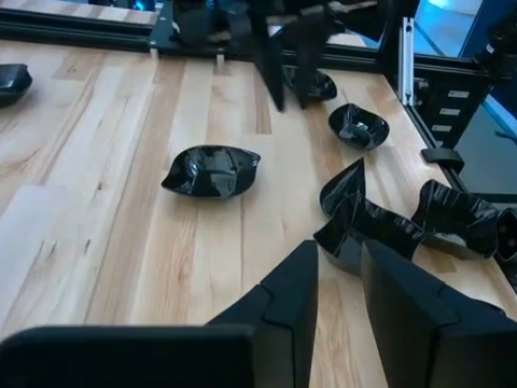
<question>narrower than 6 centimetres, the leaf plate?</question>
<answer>no</answer>
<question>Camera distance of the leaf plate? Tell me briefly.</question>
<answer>The depth of the leaf plate is 36.9 centimetres.</answer>
